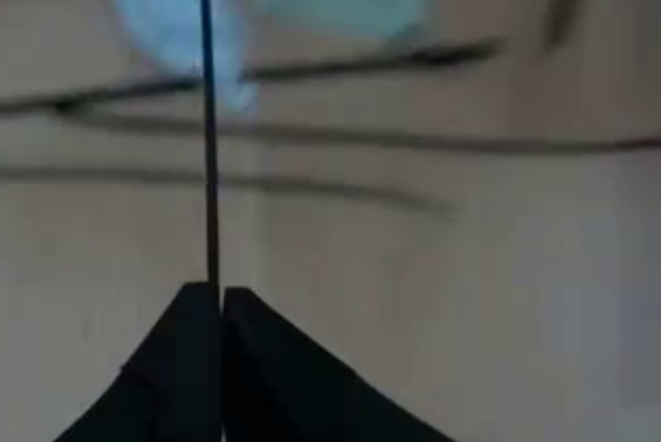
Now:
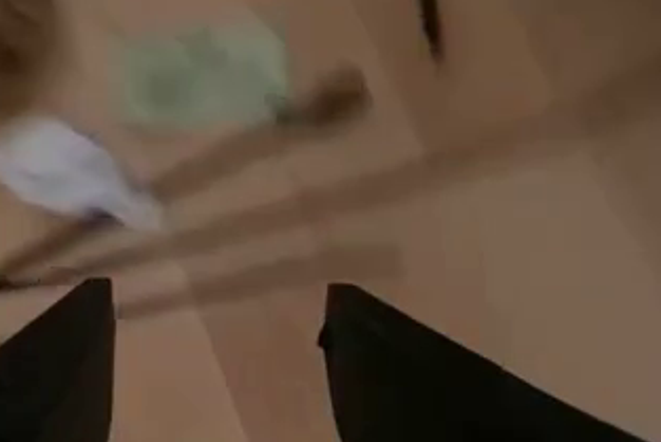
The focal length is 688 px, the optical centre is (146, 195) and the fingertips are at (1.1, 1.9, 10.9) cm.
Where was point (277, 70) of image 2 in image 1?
[416, 3]
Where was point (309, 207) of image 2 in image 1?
[389, 137]
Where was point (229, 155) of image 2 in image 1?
[339, 66]
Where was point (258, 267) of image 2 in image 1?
[325, 174]
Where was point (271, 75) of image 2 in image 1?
[408, 4]
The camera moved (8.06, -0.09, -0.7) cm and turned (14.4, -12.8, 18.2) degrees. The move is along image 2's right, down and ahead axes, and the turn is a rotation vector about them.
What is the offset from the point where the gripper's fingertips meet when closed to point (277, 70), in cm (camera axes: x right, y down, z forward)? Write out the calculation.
Same point in image 1: (416, 3)
Lens distortion: small
Without the rotation = (416, 3) rotated by (-14.4, 12.8, -18.2) degrees = (536, 65)
Disparity in x = 536 − 277 = 259 px
Pixels from centre = 536 − 146 = 390 px
Depth = (focal length × move right − pixels from centre × move ahead) ÷ disparity = (688 × 8.06 − 390 × (-0.7)) ÷ 259 = (5545.28 − (-273)) ÷ 259 = 5818.28 ÷ 259 = 22.5 cm
Right of the camera = (x − centre x) × depth ÷ focal length = (277 − 146) × 22.5 ÷ 688 = 4.3 cm
Down from the camera = (y − centre y) × depth ÷ focal length = (70 − 195) × 22.5 ÷ 688 = -4.1 cm
From the fingertips = (right, down, depth) − fingertips = (4.3, -4.1, 22.5) − (1.1, 1.9, 10.9) = (3.2, -6.0, 11.6) cm
Between the fingers? no
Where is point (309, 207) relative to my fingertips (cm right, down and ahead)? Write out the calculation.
Same point in image 1: (389, 137)
Lens distortion: small
Without the rotation = (389, 137) rotated by (-14.4, 12.8, -18.2) degrees = (570, 204)
Disparity in x = 570 − 309 = 261 px
Pixels from centre = 570 − 146 = 424 px
Depth = (focal length × move right − pixels from centre × move ahead) ÷ disparity = (688 × 8.06 − 424 × (-0.7)) ÷ 261 = (5545.28 − (-296.8)) ÷ 261 = 5842.08 ÷ 261 = 22.4 cm
Right of the camera = (x − centre x) × depth ÷ focal length = (309 − 146) × 22.4 ÷ 688 = 5.3 cm
Down from the camera = (y − centre y) × depth ÷ focal length = (207 − 195) × 22.4 ÷ 688 = 0.4 cm
From the fingertips = (right, down, depth) − fingertips = (5.3, 0.4, 22.4) − (1.1, 1.9, 10.9) = (4.2, -1.5, 11.5) cm
Between the fingers? no
